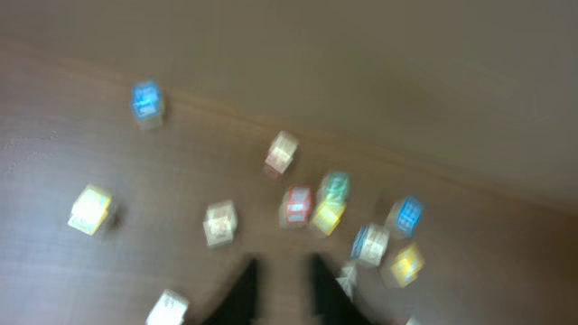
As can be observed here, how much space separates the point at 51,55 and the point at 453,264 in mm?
645

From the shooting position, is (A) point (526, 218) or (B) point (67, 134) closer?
(B) point (67, 134)

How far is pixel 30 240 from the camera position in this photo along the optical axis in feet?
1.038

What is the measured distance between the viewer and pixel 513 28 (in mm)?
265

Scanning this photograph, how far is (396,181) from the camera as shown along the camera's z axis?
1.517 feet

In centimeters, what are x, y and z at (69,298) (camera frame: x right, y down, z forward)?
(-23.3, 14.3, 30.6)

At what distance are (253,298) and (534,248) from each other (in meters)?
0.585

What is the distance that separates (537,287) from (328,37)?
500mm

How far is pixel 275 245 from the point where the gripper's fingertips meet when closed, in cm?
29.3

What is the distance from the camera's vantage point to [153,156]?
38.2 cm

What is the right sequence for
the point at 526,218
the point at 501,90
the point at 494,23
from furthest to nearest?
the point at 526,218, the point at 501,90, the point at 494,23

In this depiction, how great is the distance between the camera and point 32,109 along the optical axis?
0.366 metres

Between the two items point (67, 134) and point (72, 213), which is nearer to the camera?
point (72, 213)

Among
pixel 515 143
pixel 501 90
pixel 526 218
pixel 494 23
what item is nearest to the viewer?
pixel 494 23

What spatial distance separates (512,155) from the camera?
45.2cm

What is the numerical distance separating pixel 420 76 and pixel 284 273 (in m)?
0.288

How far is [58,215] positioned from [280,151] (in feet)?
0.889

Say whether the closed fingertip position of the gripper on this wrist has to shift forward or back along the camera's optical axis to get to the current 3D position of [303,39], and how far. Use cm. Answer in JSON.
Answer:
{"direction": "forward", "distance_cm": 22.2}

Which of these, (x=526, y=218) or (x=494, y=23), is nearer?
(x=494, y=23)

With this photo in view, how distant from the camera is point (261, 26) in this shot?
0.310 meters

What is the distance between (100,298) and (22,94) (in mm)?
277

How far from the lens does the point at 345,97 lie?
0.394 m

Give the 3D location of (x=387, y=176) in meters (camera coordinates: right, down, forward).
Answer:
(0.155, 0.021, 0.461)

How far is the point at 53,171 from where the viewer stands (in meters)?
0.347

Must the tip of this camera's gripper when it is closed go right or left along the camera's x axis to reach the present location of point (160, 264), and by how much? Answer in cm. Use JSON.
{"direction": "left", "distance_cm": 14.9}

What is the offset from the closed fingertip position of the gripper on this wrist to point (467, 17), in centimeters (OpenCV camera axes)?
(16.2, -16.6, 16.8)

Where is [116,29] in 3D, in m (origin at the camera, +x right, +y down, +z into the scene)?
(-0.206, -0.160, 0.347)
